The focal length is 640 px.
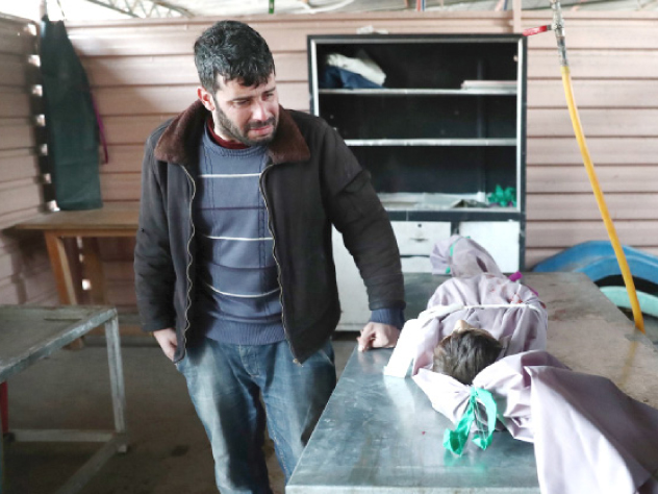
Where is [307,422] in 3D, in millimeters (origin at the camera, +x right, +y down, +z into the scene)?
(-60, 493, 1808)

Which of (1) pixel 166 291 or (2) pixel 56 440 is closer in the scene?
(1) pixel 166 291

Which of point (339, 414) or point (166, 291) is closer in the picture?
point (339, 414)

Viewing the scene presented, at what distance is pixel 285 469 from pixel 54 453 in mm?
1546

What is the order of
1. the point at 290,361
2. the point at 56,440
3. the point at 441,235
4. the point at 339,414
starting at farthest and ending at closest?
the point at 441,235 → the point at 56,440 → the point at 290,361 → the point at 339,414

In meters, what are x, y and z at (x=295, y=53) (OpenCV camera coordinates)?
(-0.23, -1.31, 4.37)

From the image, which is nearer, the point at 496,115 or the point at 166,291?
the point at 166,291

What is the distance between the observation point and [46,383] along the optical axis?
148 inches

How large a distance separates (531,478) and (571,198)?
11.8 feet

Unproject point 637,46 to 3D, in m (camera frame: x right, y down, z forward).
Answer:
(2.05, -1.33, 4.25)

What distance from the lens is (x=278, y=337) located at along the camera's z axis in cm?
177

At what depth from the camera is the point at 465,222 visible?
3898 mm

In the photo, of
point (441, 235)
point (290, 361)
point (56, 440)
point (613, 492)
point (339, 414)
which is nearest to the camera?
point (613, 492)

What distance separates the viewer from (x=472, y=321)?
1.72 meters

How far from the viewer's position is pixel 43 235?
4458 mm

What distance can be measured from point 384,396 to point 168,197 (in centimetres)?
78

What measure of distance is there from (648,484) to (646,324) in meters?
3.42

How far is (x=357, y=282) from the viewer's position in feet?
13.3

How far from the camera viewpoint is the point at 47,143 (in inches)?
172

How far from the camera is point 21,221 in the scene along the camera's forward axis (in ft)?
13.8

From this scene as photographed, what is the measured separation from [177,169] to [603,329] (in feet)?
4.59

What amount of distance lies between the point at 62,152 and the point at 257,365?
315 centimetres

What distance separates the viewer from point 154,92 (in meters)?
4.53
